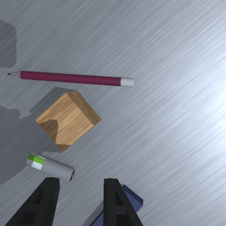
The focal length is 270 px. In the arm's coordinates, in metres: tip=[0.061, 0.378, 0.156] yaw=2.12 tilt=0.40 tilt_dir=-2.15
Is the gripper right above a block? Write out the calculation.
Block: pixel (68, 119)
Spot straight below the gripper: (120, 128)
Error right in the image ≈ -0.043 m
Error up in the image ≈ 0.012 m
Image right, in the arm's axes = (cos(yaw), sin(yaw)) = (cos(2.12), sin(2.12)) = (-0.522, 0.853)
Image up, in the arm's axes = (-sin(yaw), cos(yaw)) = (-0.853, -0.522)
Move = error right × image right + error up × image up = -0.043 × (-0.522, 0.853) + 0.012 × (-0.853, -0.522) = (0.012, -0.043) m
Target = tip + move = (0.061, 0.378) + (0.012, -0.043) = (0.073, 0.335) m
Length of the move = √(0.012² + (-0.043)²) = 0.045 m
Lined up (within 0.02 m)? 0.045 ≥ 0.02, so no
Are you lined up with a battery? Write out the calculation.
Battery: pixel (50, 167)
Spot straight below the gripper: (120, 128)
Error right in the image ≈ -0.069 m
Error up in the image ≈ -0.042 m
Image right, in the arm's axes = (cos(yaw), sin(yaw)) = (cos(2.12), sin(2.12)) = (-0.522, 0.853)
Image up, in the arm's axes = (-sin(yaw), cos(yaw)) = (-0.853, -0.522)
Move = error right × image right + error up × image up = -0.069 × (-0.522, 0.853) + (-0.042) × (-0.853, -0.522) = (0.072, -0.037) m
Target = tip + move = (0.061, 0.378) + (0.072, -0.037) = (0.133, 0.341) m
Length of the move = √(0.072² + (-0.037)²) = 0.081 m
Lined up (within 0.02 m)? 0.081 ≥ 0.02, so no
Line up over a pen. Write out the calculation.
Pen: pixel (75, 78)
Spot straight below the gripper: (120, 128)
Error right in the image ≈ -0.046 m
Error up in the image ≈ 0.049 m
Image right, in the arm's axes = (cos(yaw), sin(yaw)) = (cos(2.12), sin(2.12)) = (-0.522, 0.853)
Image up, in the arm's axes = (-sin(yaw), cos(yaw)) = (-0.853, -0.522)
Move = error right × image right + error up × image up = -0.046 × (-0.522, 0.853) + 0.049 × (-0.853, -0.522) = (-0.018, -0.065) m
Target = tip + move = (0.061, 0.378) + (-0.018, -0.065) = (0.043, 0.313) m
Length of the move = √((-0.018)² + (-0.065)²) = 0.067 m
Lined up before moving (within 0.02 m)? 0.067 ≥ 0.02, so no
